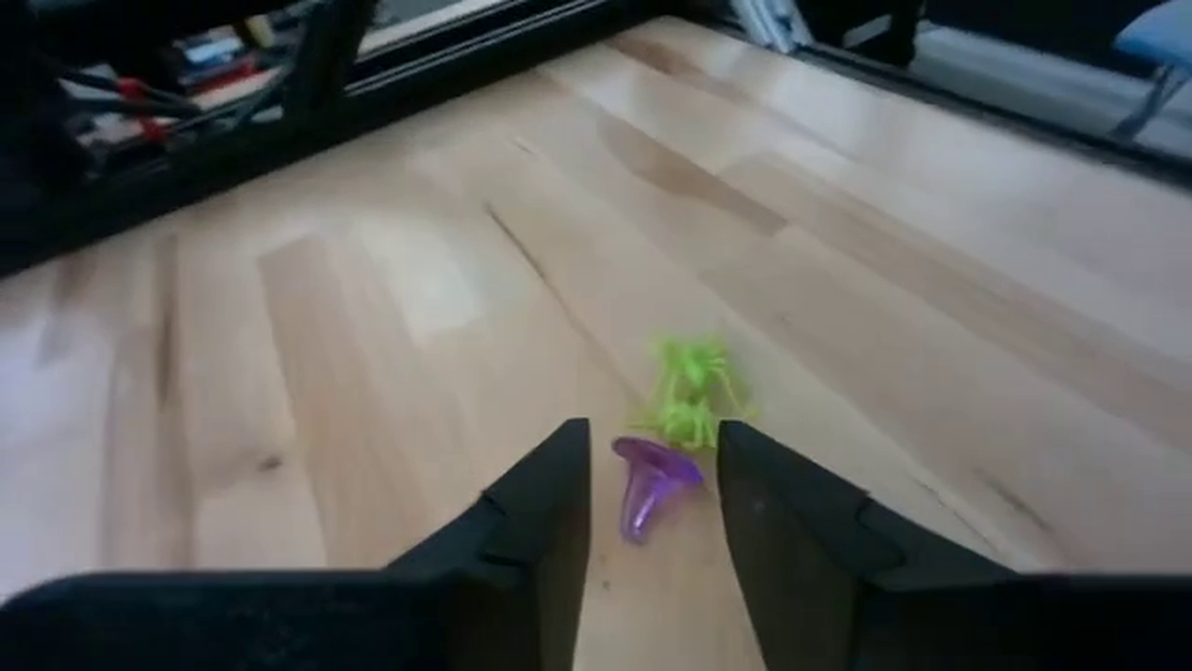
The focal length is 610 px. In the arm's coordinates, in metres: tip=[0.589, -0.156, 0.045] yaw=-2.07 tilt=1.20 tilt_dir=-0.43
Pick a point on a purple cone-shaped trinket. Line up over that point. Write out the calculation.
Purple cone-shaped trinket: at (649, 483)
Where the gripper would land: (680, 557)
Offset right in the image ≈ -0.006 m
Offset up in the image ≈ 0.019 m
Image right, in the arm's axes = (cos(yaw), sin(yaw)) = (cos(-2.07), sin(-2.07)) = (-0.479, -0.878)
Image up, in the arm's axes = (-sin(yaw), cos(yaw)) = (0.878, -0.479)
Move = offset right × image right + offset up × image up = -0.006 × (-0.479, -0.878) + 0.019 × (0.878, -0.479) = (0.020, -0.004) m
Target = tip + move = (0.589, -0.156) + (0.020, -0.004) = (0.609, -0.160) m
Length of the move = √(0.020² + (-0.004)²) = 0.02040 m
Lined up before the move (within 0.02 m)? 0.02040 ≥ 0.02, so no
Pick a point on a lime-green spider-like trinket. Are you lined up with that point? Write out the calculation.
Lime-green spider-like trinket: at (693, 384)
Where the gripper would land: (680, 557)
Offset right in the image ≈ 0.009 m
Offset up in the image ≈ 0.042 m
Image right, in the arm's axes = (cos(yaw), sin(yaw)) = (cos(-2.07), sin(-2.07)) = (-0.479, -0.878)
Image up, in the arm's axes = (-sin(yaw), cos(yaw)) = (0.878, -0.479)
Move = offset right × image right + offset up × image up = 0.009 × (-0.479, -0.878) + 0.042 × (0.878, -0.479) = (0.033, -0.028) m
Target = tip + move = (0.589, -0.156) + (0.033, -0.028) = (0.622, -0.184) m
Length of the move = √(0.033² + (-0.028)²) = 0.043 m
Lined up (within 0.02 m)? 0.043 ≥ 0.02, so no
